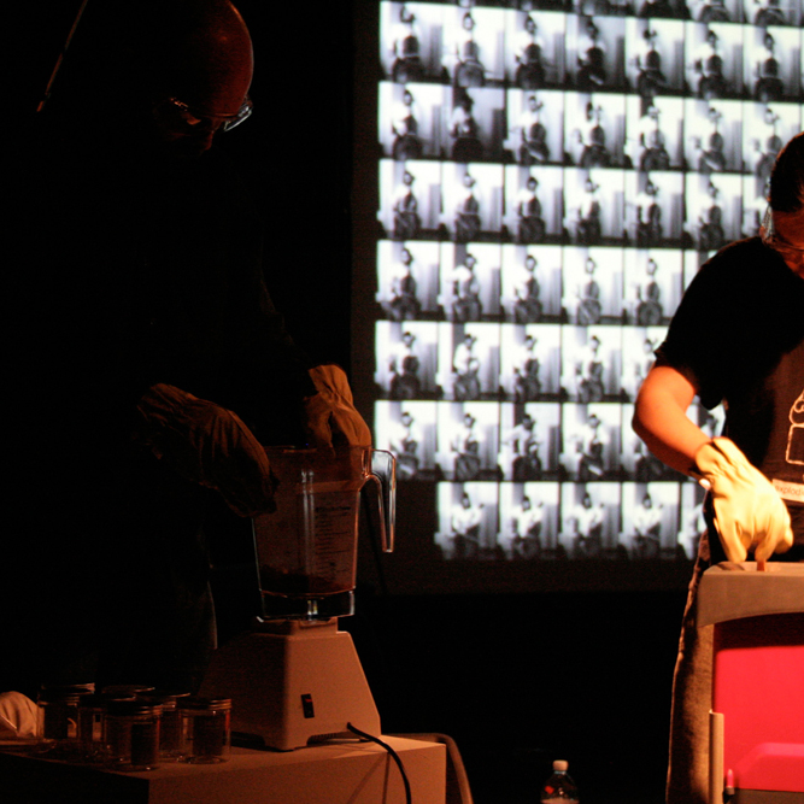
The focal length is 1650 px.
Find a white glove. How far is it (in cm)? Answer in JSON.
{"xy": [743, 503], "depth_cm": 226.8}
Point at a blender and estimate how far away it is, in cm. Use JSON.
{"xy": [309, 602], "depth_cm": 237.0}
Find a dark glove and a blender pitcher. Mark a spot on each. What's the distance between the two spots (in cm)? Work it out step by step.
Dark glove: pixel (207, 447), depth: about 227.7 cm
Blender pitcher: pixel (321, 528), depth: about 232.0 cm
Gap across the image: about 19.1 cm
Depth gap = 232.0 - 227.7 = 4.3 cm
Total distance = sqrt(gap across the image^2 + depth gap^2) = sqrt(19.1^2 + 4.3^2) = 19.6 cm
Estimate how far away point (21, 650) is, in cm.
229.8
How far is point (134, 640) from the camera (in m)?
2.462
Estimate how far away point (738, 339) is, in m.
2.661
